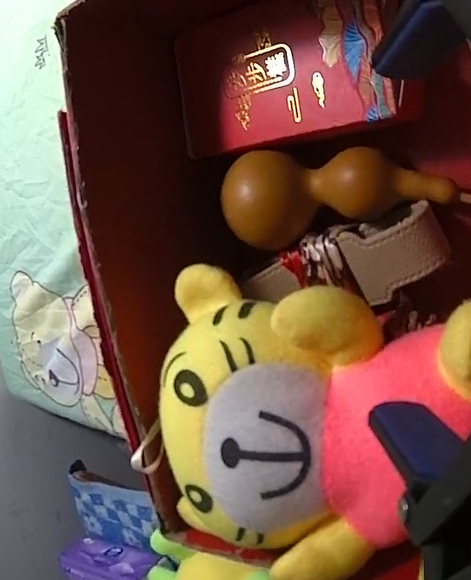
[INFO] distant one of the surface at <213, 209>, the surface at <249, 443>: The surface at <213, 209>.
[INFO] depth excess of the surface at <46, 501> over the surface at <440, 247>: 42 centimeters.
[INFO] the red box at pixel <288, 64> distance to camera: 25 centimeters.
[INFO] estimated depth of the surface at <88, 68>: 24 centimeters.
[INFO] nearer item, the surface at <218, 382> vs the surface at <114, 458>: The surface at <218, 382>.
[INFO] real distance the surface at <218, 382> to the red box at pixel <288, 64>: 16 centimeters.
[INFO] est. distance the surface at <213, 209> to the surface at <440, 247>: 14 centimeters.
